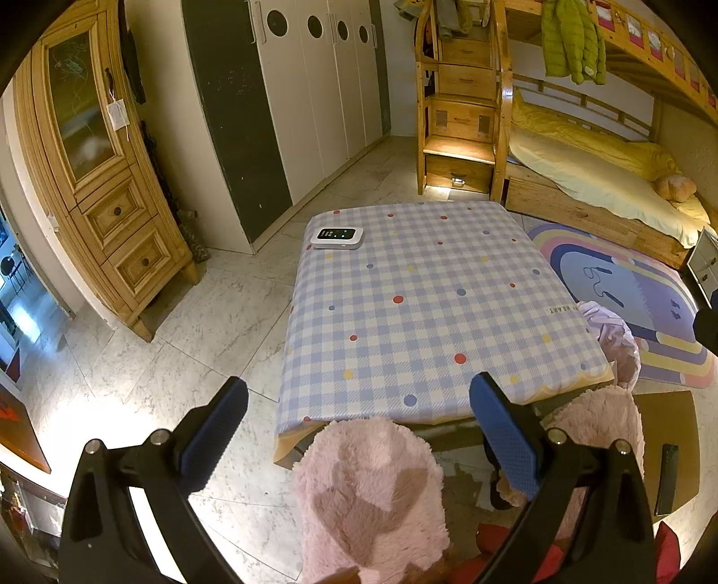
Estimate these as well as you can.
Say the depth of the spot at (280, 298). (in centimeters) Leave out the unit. 106.2
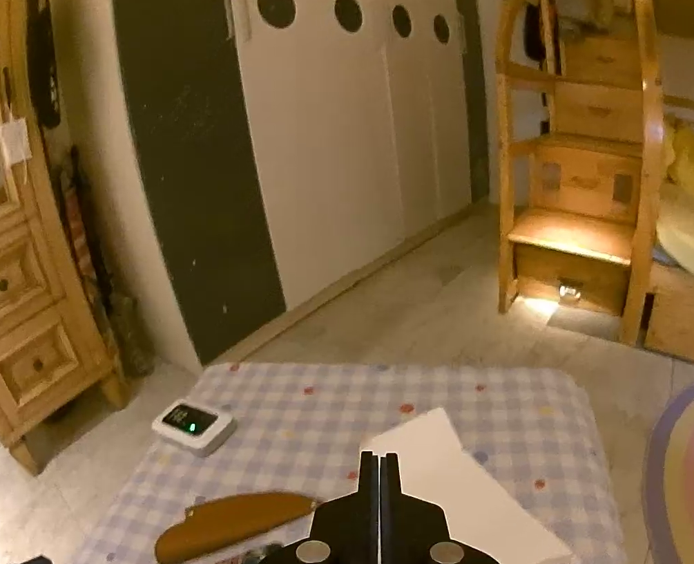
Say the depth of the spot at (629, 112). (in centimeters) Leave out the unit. 142.1
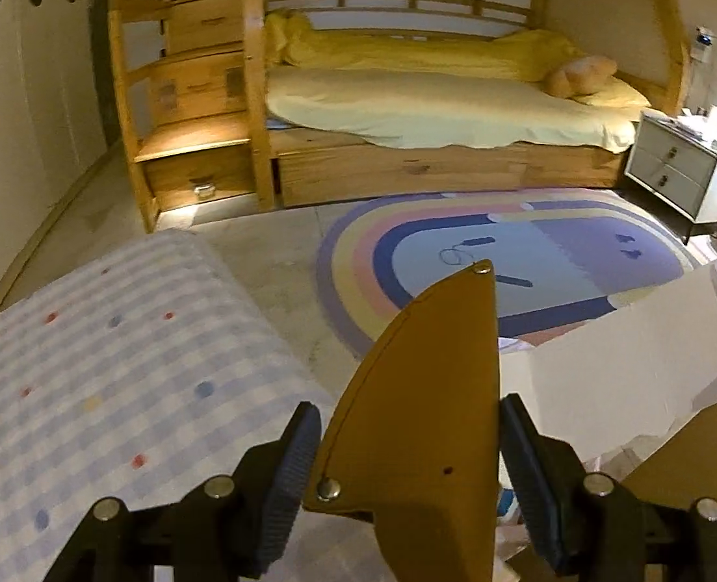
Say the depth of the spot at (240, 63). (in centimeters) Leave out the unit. 132.6
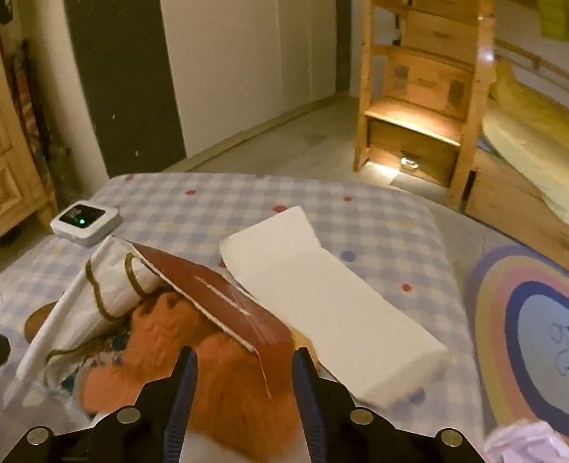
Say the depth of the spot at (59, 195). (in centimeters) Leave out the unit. 112.9
